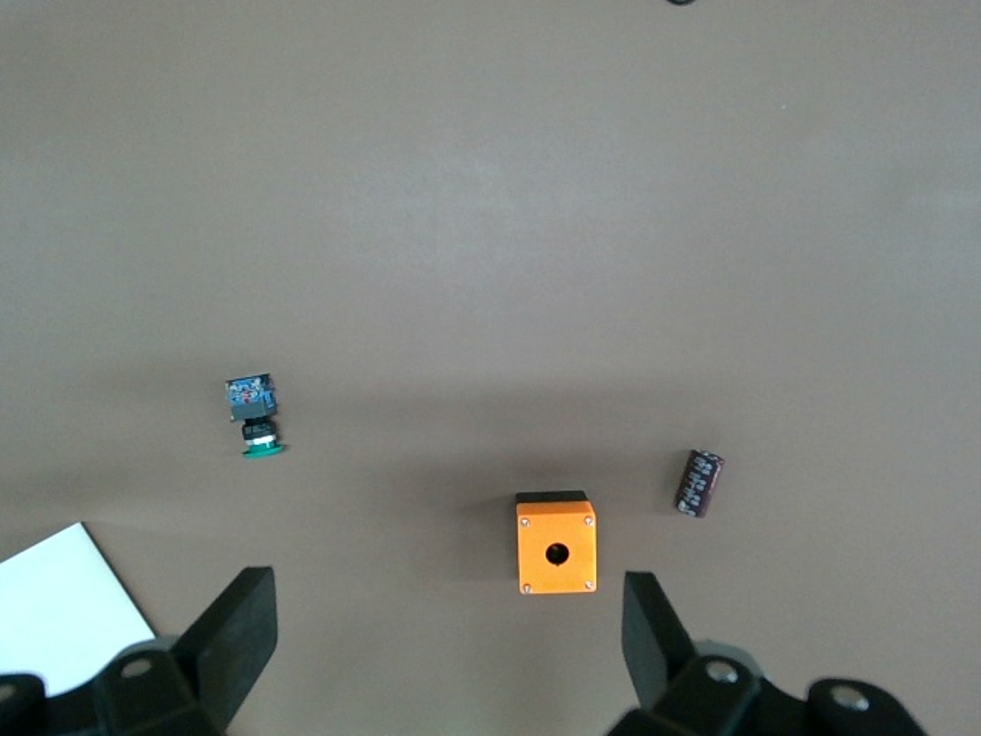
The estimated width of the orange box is 0.072 m.
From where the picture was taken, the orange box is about 0.550 m away.
